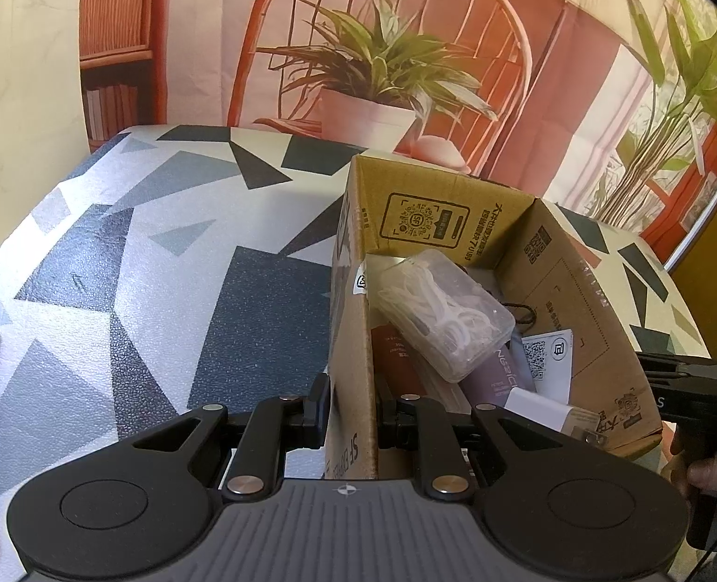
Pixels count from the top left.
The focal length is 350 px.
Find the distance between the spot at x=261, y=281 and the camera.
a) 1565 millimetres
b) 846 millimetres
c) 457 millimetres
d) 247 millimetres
d)
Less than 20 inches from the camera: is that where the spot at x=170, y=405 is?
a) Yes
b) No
a)
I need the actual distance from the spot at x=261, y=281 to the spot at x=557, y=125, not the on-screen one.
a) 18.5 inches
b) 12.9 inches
a)
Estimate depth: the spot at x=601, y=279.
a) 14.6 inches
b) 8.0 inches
a)
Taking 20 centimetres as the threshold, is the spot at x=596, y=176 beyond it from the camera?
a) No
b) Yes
b)
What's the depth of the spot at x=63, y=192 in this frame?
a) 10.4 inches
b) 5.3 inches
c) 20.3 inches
a)
